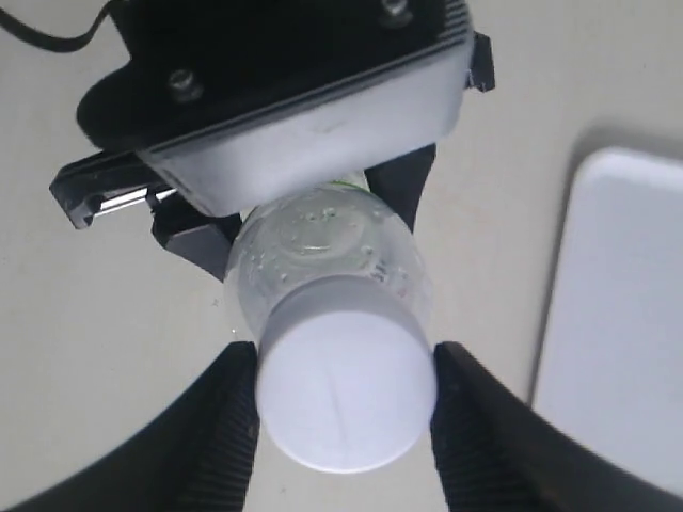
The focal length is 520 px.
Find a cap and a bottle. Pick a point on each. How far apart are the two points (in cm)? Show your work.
Cap: pixel (347, 378), depth ≈ 10.5 cm
Bottle: pixel (328, 287), depth ≈ 11.9 cm
Difference in the image plane ≈ 1.7 cm
Depth difference = 11.9 − 10.5 = 1.4 cm
Total distance = √(difference in the image plane² + depth difference²) = √(1.7² + 1.4²) = 2.2 cm
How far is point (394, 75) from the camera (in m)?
0.10
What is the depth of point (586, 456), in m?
0.07
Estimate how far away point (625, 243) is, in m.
0.38
